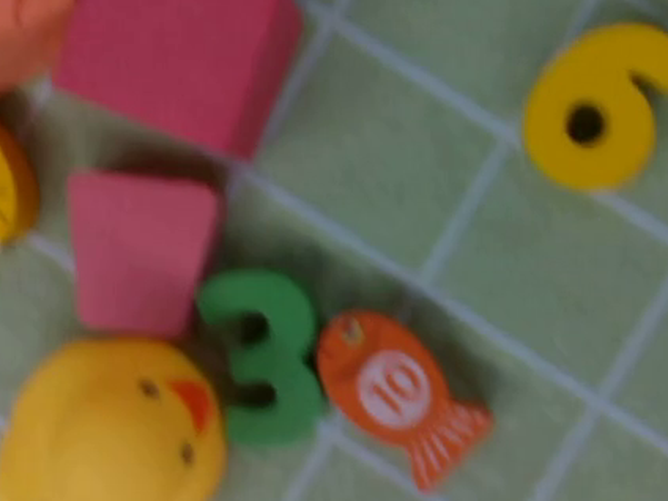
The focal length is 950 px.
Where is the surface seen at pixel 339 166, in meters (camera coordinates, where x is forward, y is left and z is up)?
(0.225, -0.001, 0.020)

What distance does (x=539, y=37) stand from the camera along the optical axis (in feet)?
0.720

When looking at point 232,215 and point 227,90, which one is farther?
point 232,215

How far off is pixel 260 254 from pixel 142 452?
53mm

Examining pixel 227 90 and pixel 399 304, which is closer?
pixel 227 90

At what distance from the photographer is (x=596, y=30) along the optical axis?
220 mm

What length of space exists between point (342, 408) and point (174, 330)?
0.141ft

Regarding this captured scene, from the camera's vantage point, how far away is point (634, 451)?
220 millimetres

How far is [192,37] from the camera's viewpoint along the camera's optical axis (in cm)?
19.2

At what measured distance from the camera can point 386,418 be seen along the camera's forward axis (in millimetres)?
218

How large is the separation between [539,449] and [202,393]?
79 mm

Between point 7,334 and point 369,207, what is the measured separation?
93mm

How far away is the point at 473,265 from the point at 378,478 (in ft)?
0.183

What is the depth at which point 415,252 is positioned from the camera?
8.87 inches

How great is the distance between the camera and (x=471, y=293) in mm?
224

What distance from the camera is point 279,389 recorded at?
0.732 feet

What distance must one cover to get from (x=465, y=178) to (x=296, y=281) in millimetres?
46

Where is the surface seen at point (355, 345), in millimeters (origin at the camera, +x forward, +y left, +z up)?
(217, -5, -22)

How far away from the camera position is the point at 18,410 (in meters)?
0.216

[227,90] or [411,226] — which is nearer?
[227,90]

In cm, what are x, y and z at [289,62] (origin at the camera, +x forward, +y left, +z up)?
(22.2, 1.0, 4.4)
